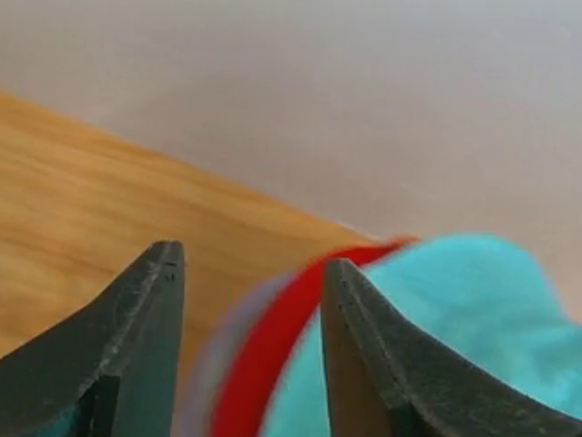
Question: Range to the spot at 520,308?
(1) 0.38m
(2) 1.27m
(3) 0.69m
Answer: (1)

Question: How far is the spot at 38,299 from where the picture was taken?
(1) 2.07m
(2) 4.46m
(3) 0.44m
(4) 0.96m
Answer: (3)

Question: If you measured from the camera, would the spot at 196,104 or the spot at 124,418 be closer?
(1) the spot at 124,418
(2) the spot at 196,104
Answer: (1)

Question: Distance of the spot at 419,312 from the lens?
(1) 0.59m
(2) 0.37m
Answer: (2)

Question: How far is it from the spot at 520,308 over to the spot at 419,312?
(1) 0.05m
(2) 0.03m
Answer: (1)

Question: Is it the spot at 412,348 or the spot at 389,205 that's closer to the camera?
(1) the spot at 412,348
(2) the spot at 389,205
Answer: (1)

Question: Give an estimate of the distance between the spot at 389,205 and the spot at 124,418.
(1) 0.53m
(2) 1.13m
(3) 2.40m
(4) 0.25m
Answer: (1)

